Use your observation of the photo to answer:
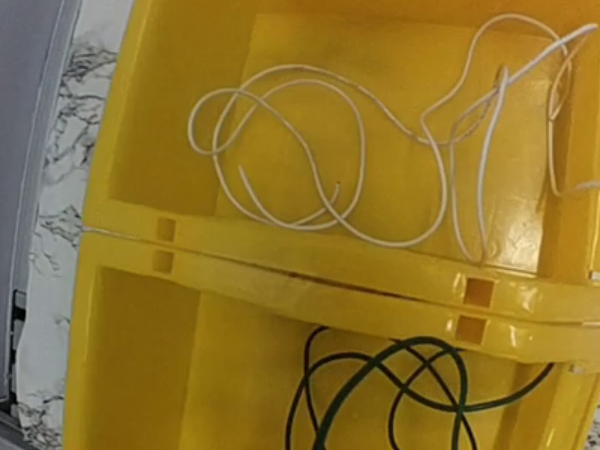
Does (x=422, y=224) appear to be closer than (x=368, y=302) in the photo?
No

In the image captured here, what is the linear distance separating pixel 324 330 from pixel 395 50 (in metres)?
0.122

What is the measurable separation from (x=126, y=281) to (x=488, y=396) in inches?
5.63

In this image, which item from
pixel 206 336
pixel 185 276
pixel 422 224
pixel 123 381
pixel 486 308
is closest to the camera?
pixel 486 308

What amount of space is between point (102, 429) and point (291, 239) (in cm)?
10.1

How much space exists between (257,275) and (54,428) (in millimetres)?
203

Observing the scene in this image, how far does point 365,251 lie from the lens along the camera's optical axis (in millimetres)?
129

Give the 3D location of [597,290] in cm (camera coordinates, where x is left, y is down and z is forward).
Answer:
(-8.9, 1.9, 13.3)

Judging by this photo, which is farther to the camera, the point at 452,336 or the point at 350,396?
the point at 350,396

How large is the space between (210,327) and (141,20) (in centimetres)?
13.3

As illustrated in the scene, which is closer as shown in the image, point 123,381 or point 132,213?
point 132,213

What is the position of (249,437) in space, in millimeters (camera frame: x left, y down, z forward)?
(23, 95, 213)

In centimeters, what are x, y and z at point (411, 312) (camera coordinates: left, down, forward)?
(-2.8, 2.2, 12.4)

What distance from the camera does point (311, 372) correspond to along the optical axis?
20.7cm

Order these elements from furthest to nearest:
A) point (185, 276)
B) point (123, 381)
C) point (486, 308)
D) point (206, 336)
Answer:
point (206, 336)
point (123, 381)
point (185, 276)
point (486, 308)

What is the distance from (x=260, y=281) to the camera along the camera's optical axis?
0.450ft

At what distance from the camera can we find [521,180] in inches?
7.33

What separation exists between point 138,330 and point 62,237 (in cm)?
11.1

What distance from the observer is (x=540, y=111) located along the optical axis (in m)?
0.185

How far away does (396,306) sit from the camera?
12.6 cm

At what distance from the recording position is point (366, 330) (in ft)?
0.420

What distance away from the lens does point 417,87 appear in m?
0.200

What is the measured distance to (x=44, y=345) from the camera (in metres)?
0.258
